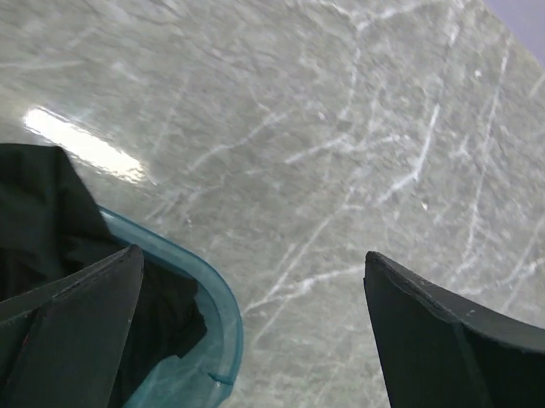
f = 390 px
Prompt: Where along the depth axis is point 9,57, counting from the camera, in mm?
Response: about 300 millimeters

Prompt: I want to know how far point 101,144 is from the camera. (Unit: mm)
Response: about 328 millimeters

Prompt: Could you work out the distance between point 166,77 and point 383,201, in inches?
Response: about 10.6 inches

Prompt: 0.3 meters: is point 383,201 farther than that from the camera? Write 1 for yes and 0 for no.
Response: 1

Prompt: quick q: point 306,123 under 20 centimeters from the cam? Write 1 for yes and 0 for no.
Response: 0

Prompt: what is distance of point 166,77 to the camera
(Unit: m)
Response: about 0.351 meters

